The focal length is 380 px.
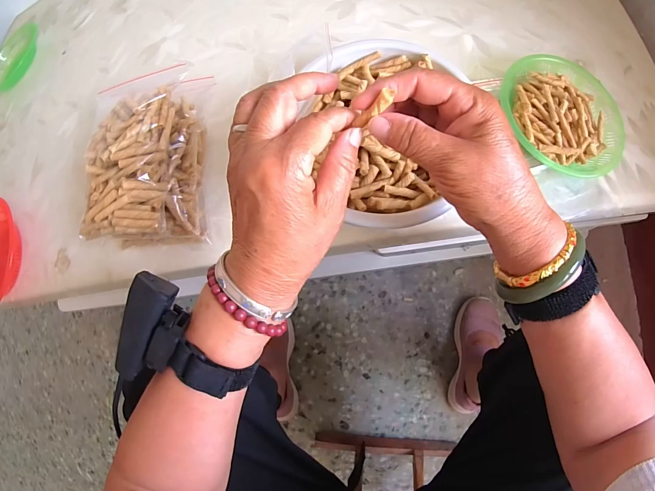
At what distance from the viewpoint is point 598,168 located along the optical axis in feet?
1.086

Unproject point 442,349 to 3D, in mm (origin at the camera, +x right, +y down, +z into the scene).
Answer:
(244, 225, 757)

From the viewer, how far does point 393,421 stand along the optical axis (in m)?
0.738

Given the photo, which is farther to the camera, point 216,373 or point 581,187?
point 581,187

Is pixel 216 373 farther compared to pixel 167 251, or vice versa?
pixel 167 251

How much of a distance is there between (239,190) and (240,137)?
0.107 ft

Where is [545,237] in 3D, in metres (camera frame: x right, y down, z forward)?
(0.127, -0.006, 0.194)

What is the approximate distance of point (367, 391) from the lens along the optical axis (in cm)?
75.8

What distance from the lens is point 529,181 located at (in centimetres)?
19.2

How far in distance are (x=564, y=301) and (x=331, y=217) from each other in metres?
0.156

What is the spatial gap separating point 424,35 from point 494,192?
33.1 cm

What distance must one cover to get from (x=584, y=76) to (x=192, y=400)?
528 mm

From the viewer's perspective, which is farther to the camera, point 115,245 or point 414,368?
point 414,368

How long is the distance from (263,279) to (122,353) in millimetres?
120

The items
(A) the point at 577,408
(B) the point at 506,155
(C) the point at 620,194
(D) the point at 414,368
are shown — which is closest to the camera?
(B) the point at 506,155

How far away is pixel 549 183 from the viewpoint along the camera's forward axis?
37.4 cm

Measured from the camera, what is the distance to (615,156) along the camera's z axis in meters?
0.327

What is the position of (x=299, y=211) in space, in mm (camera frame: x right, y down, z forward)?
(-15, -18, 196)

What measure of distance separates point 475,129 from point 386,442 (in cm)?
71.8

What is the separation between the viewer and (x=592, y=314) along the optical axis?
7.78 inches

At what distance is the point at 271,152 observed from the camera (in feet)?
0.622

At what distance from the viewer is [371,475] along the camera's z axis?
2.337ft

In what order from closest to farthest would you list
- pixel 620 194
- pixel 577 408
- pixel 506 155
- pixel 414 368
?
pixel 506 155 < pixel 577 408 < pixel 620 194 < pixel 414 368
